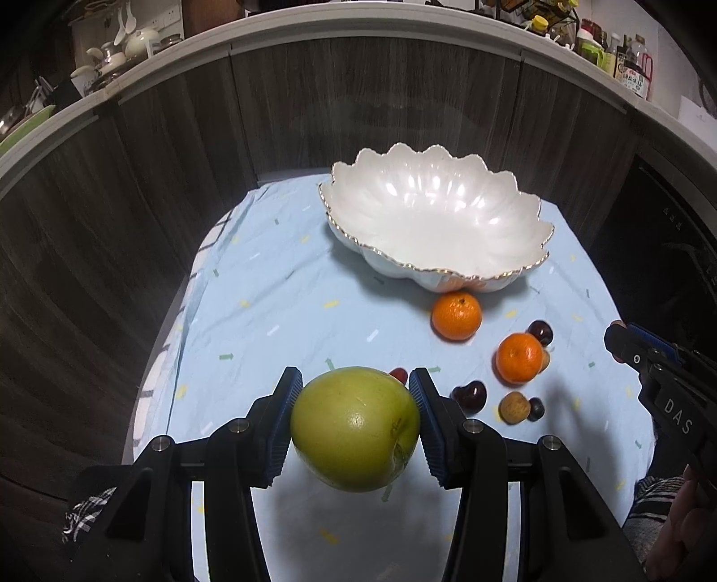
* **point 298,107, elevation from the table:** 103 mm
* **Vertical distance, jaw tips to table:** 97 mm
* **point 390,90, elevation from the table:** 138 mm
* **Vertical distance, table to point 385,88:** 143 mm
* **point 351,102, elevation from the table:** 110 mm
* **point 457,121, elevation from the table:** 84 mm
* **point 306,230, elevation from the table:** 0 mm
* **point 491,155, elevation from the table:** 16 mm
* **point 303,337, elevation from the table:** 0 mm
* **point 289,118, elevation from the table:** 79 mm
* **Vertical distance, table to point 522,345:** 36 mm
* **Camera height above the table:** 222 mm
